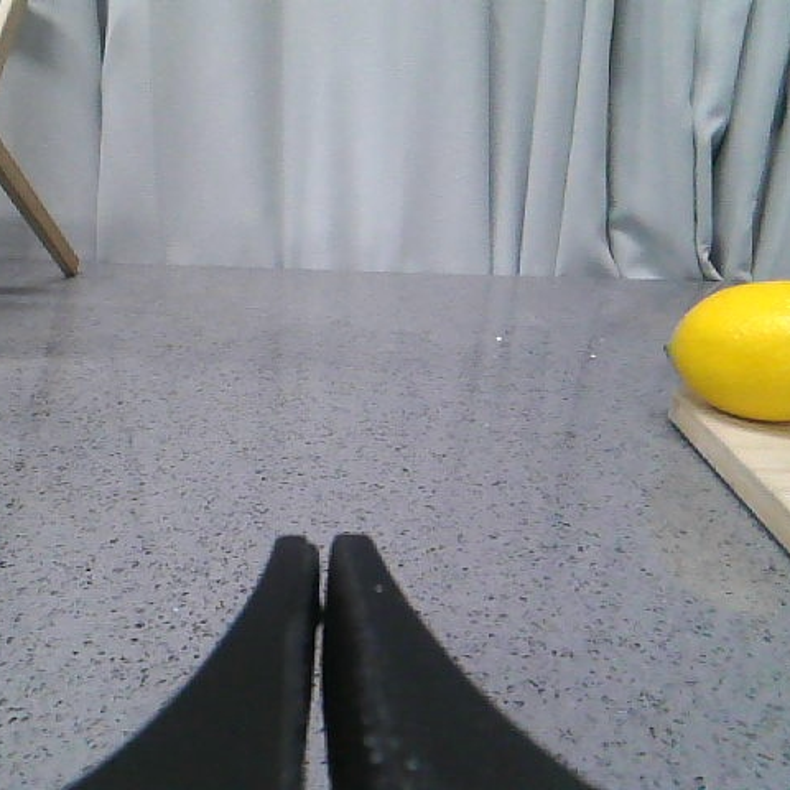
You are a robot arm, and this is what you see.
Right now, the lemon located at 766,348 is 0.320 metres from the gripper tips.
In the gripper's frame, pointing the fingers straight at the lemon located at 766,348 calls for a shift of 0.200 metres right and 0.050 metres down.
